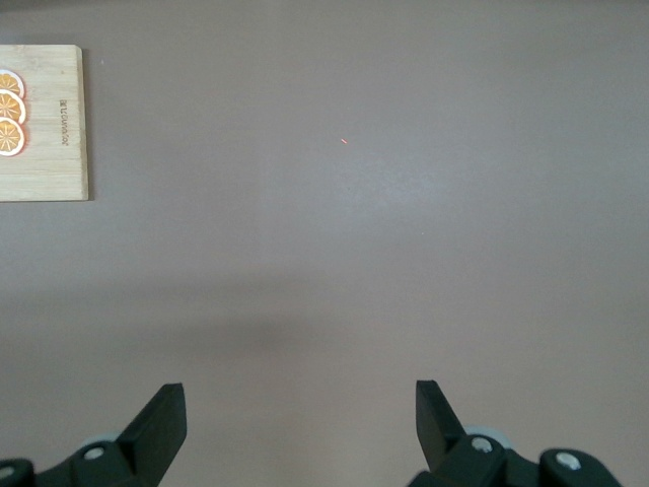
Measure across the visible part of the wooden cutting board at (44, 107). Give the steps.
Real span ≈ 23.8 cm
Edge pixels: (44, 46), (44, 200)
Span in the image = 200 − 46 = 154 px
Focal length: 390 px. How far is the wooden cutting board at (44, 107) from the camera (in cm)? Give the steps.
Depth = focal length × real span / span in the image = 390 × 23.8 / 154 = 60.3 cm
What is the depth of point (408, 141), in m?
0.62
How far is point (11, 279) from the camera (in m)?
0.64
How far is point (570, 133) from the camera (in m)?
0.62
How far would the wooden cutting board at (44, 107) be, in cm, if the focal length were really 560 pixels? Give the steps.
Depth = focal length × real span / span in the image = 560 × 23.8 / 154 = 86.5 cm
